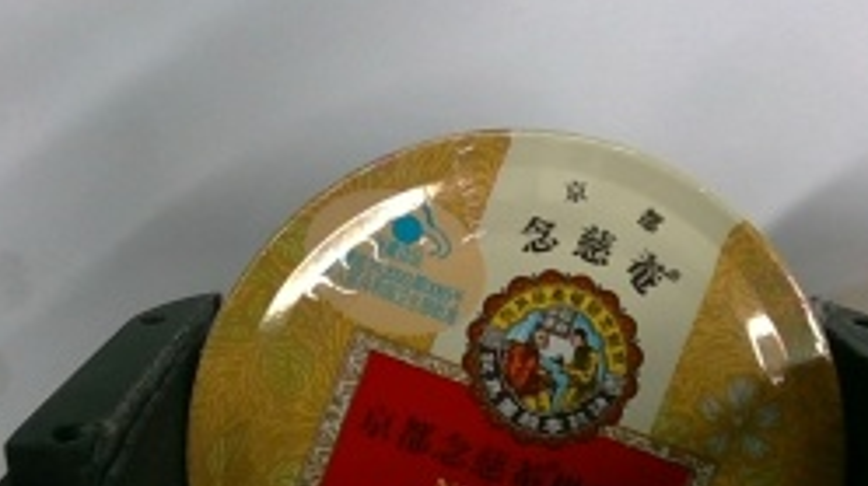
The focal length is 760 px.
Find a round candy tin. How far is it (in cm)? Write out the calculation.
Pixel: (516, 442)
Opposite edges: (194, 421), (838, 421)
Span in the image = 838 - 194 = 644 px
True span ≈ 5.9 cm
Distance = focal length * true span / span in the image = 760 * 5.9 / 644 = 7.0 cm
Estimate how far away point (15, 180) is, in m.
0.130
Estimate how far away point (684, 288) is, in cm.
6.7
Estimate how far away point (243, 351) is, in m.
0.070
